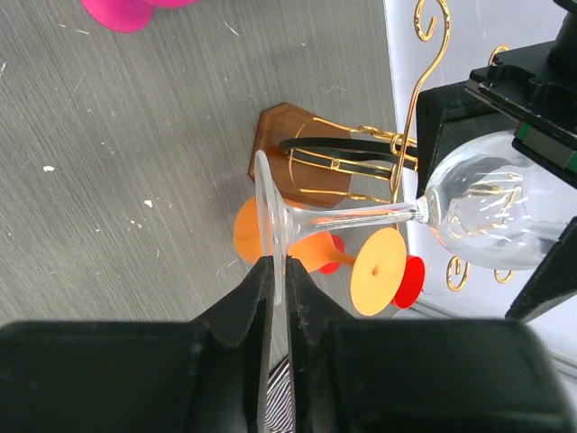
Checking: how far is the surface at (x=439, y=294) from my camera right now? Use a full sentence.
In camera coordinates, the surface at (x=439, y=294) has a depth of 34.5 inches.
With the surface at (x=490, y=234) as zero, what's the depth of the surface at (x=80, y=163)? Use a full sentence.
Relative to the surface at (x=490, y=234), the surface at (x=80, y=163) is further back by 7.7 inches.
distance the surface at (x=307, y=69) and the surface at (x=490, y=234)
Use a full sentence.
Taking depth into account, the surface at (x=307, y=69) and the surface at (x=490, y=234) are 17.3 inches apart.
